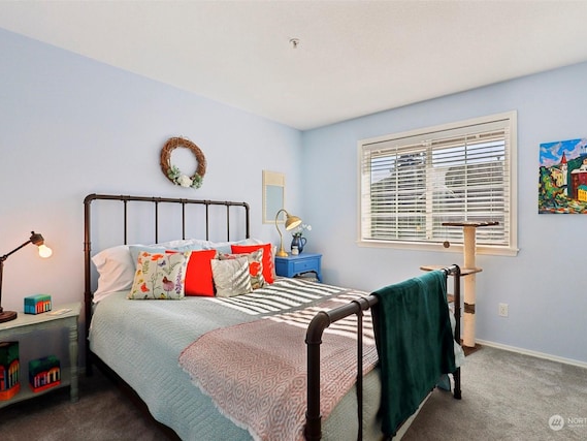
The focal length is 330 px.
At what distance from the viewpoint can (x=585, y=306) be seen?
2.64 metres

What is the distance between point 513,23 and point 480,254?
77.0 inches

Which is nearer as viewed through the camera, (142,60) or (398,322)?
(398,322)

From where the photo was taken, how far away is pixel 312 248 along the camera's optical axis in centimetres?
456

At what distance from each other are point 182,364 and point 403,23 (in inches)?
95.0

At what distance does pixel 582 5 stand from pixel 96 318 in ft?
12.3

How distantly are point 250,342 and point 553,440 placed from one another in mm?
1763

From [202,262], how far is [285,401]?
164 centimetres

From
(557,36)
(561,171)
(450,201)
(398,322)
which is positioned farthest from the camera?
(450,201)

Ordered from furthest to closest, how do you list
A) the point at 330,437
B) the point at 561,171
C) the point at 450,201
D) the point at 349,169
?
the point at 349,169, the point at 450,201, the point at 561,171, the point at 330,437

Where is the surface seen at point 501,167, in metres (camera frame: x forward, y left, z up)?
(3.07, -1.98, 0.50)

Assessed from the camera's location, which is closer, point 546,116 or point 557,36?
point 557,36

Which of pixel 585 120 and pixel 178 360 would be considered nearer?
pixel 178 360

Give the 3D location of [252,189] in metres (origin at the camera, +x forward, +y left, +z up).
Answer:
(3.96, 0.50, 0.38)

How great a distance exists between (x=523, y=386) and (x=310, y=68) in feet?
9.64

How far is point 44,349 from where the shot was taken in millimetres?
2433

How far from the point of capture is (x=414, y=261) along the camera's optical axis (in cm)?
358

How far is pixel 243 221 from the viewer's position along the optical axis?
3.86 metres

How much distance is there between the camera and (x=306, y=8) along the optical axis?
6.57ft

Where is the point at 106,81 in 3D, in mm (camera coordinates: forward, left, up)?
(2729, 1562, 1165)

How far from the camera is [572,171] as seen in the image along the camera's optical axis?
2.67 meters

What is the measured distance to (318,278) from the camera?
4131 millimetres

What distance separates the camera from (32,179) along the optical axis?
2373 mm
